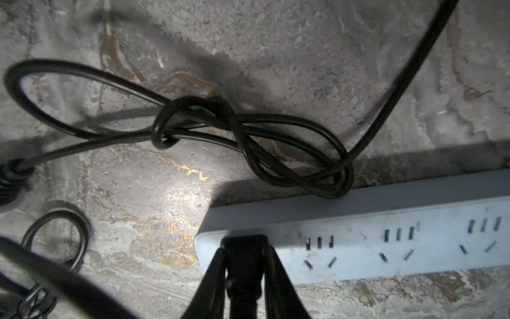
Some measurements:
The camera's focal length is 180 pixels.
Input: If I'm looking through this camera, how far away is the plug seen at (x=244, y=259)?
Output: About 8.5 centimeters
